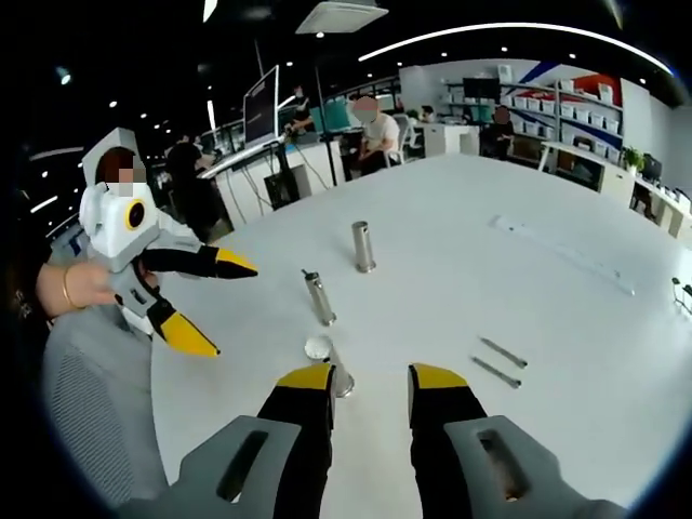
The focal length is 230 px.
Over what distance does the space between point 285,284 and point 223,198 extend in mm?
1842

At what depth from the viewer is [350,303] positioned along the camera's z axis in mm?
259

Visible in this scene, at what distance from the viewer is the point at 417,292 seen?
257mm

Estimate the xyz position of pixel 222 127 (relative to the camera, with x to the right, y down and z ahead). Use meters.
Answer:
(-2.763, -2.757, 3.375)

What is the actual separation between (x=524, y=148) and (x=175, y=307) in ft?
18.39

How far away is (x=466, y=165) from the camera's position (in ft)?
2.29

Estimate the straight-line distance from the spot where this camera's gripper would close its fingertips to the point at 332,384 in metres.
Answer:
0.04

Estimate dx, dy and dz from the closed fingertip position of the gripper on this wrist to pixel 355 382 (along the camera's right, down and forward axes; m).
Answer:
(-0.008, 0.040, 0.055)

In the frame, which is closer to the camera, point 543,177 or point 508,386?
point 508,386

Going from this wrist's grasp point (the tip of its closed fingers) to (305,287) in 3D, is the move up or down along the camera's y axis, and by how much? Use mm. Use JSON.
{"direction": "up", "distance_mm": 32}

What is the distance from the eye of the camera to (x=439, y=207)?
435 millimetres

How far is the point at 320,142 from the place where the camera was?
2109mm

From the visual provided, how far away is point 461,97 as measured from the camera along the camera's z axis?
3.77 meters

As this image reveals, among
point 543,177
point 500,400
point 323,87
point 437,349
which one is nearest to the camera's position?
point 500,400

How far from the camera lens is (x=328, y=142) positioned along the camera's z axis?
1.66m

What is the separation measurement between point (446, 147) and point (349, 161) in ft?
5.20

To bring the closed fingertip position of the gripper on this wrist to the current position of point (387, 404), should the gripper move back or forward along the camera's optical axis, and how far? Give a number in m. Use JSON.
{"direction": "forward", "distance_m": 0.033}

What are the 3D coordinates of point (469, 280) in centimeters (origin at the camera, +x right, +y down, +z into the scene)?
(13.3, 2.0, 25.6)

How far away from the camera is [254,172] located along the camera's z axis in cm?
170.2

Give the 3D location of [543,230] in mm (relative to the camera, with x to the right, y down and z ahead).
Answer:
(334, -61, 316)

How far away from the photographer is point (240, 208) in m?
1.79

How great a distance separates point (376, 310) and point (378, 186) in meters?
0.43

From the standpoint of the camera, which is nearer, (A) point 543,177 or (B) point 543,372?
(B) point 543,372

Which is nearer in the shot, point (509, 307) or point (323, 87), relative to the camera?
point (509, 307)

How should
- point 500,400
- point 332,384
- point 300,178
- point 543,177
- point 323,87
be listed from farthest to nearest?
1. point 300,178
2. point 323,87
3. point 543,177
4. point 500,400
5. point 332,384

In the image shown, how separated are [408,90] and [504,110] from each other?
2565 millimetres

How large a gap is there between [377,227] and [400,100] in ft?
19.30
